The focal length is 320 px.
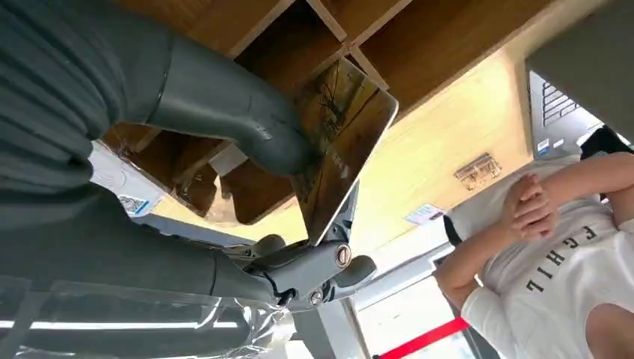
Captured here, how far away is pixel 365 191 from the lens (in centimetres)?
45.6
